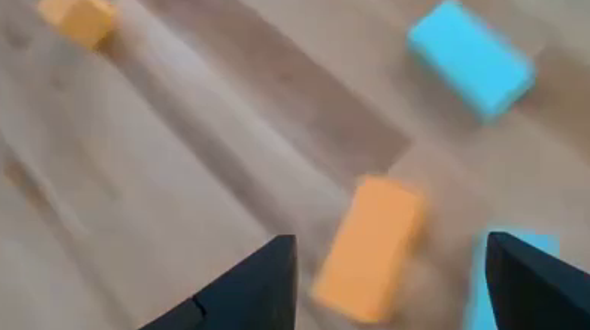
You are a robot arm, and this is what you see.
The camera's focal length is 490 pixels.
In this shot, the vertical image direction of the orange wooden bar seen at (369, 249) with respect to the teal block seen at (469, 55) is down.
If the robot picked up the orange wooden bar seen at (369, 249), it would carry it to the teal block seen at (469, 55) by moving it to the right in the frame.
